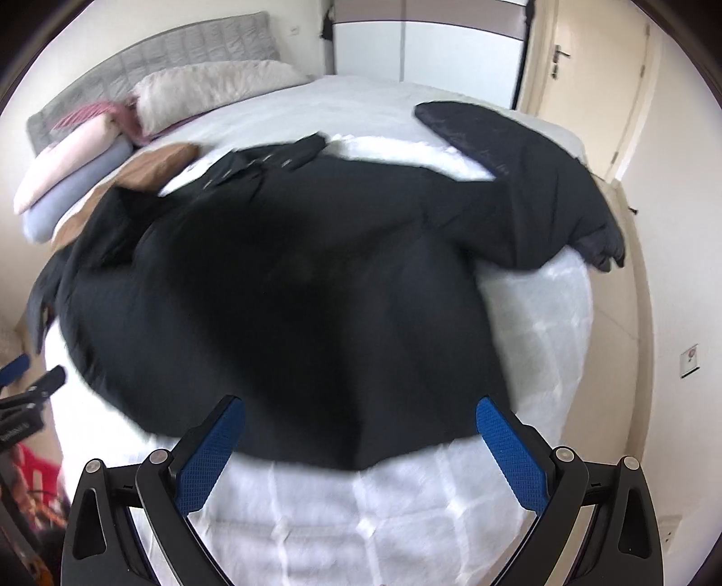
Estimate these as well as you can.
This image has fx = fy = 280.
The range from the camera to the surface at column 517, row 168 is 12.1 in.
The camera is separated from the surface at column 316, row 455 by 6.4 in.
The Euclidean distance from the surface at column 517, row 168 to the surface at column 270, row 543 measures 20.4 in.
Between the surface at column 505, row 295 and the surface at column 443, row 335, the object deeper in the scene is the surface at column 505, row 295.
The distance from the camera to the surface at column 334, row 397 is 7.3 in.
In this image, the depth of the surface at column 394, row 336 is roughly 8.3 in.
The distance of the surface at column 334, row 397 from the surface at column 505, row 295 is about 8.7 in.
